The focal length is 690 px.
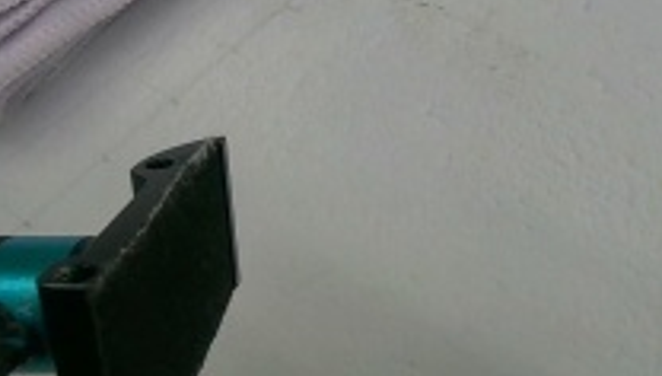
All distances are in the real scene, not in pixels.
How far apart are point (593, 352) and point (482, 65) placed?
86mm

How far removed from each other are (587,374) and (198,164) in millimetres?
92

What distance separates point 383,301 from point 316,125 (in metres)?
0.053

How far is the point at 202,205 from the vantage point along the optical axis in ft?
0.312

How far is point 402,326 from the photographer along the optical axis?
0.490 feet

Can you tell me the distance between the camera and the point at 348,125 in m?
0.183

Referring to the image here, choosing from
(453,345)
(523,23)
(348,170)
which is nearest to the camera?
(453,345)

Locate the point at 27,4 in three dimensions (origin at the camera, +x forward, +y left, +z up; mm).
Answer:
(183, 77, 47)

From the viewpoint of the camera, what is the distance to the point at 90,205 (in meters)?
0.176

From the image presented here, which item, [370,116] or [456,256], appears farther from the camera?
[370,116]

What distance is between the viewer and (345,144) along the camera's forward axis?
0.587 feet

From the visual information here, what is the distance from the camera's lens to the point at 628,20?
0.196 meters

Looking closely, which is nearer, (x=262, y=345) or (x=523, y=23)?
(x=262, y=345)

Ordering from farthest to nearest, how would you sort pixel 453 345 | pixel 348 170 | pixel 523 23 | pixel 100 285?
1. pixel 523 23
2. pixel 348 170
3. pixel 453 345
4. pixel 100 285

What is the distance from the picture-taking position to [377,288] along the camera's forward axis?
155 mm

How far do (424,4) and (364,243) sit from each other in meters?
0.085

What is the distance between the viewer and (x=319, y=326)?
15.1 centimetres

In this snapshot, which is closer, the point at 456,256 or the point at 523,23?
the point at 456,256

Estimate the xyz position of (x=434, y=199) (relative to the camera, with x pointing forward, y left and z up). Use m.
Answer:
(0.167, -0.025, -0.003)

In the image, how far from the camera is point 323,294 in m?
0.156

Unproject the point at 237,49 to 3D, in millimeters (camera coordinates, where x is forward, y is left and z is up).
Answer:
(204, 27, 40)

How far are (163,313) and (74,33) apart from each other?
0.131 metres

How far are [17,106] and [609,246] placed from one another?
0.159m
